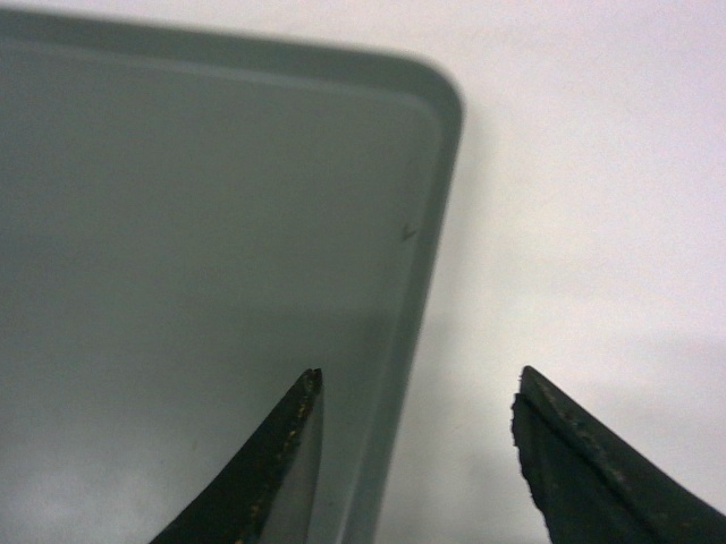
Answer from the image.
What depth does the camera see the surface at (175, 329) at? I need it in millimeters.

176 millimeters, roughly.

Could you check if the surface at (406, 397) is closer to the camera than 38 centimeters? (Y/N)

Y

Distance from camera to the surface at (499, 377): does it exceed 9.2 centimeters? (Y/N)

Y

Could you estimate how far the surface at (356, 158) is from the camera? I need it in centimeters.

20.7 centimeters from the camera.

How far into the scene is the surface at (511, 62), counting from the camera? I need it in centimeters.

Around 22.2 centimeters.

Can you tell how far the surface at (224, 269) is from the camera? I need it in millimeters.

188 millimeters, roughly.

